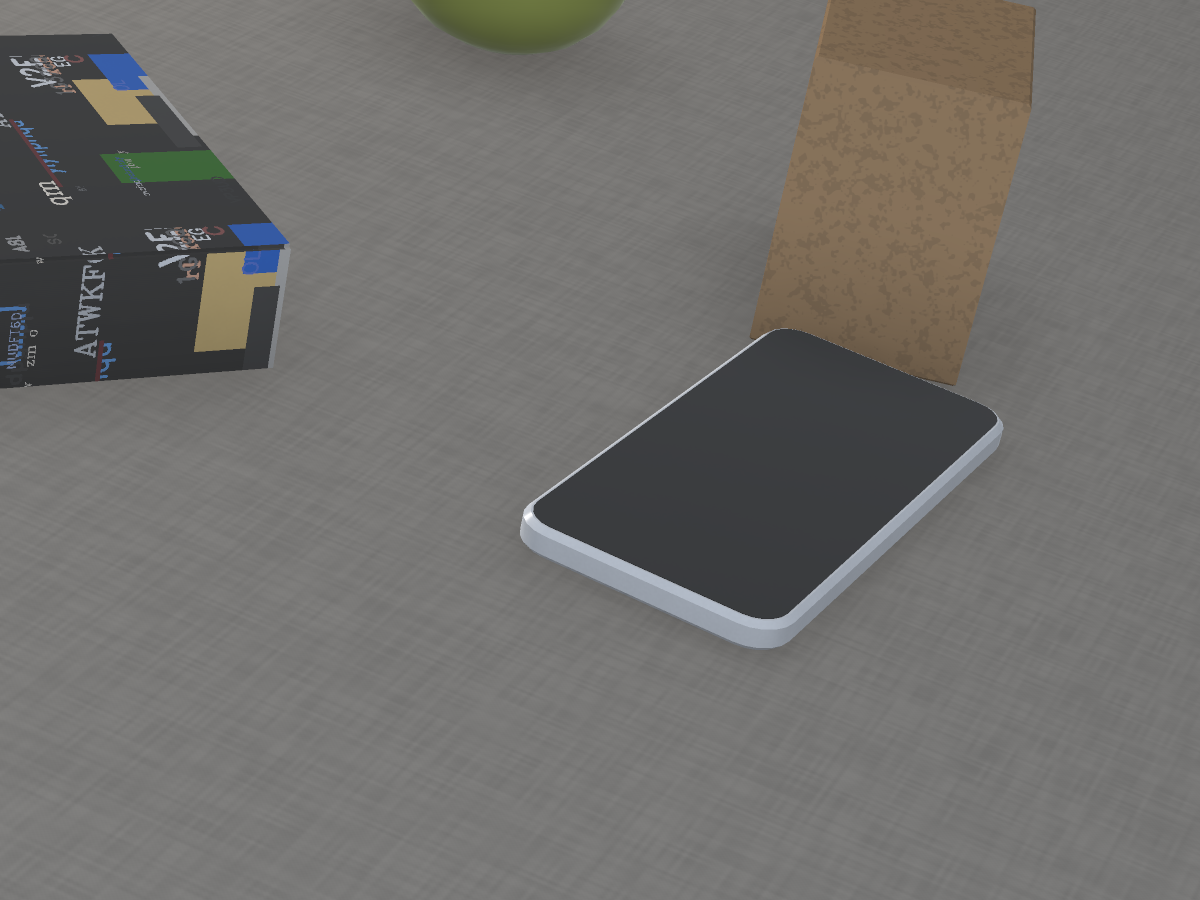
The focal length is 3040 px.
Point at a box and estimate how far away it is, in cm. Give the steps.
Pixel: (900, 178)
Edge pixels: (793, 150), (1006, 199)
Span in the image = √((1006 - 793)² + (199 - 150)²) = 219 px
Physical span ≈ 5.7 cm
Distance = focal length · physical span / span in the image = 3040 · 5.7 / 219 = 79.1 cm
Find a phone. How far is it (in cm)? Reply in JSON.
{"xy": [763, 487], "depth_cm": 73.5}
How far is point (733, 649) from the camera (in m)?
0.684
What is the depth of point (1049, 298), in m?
0.884
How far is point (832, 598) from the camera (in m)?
0.706
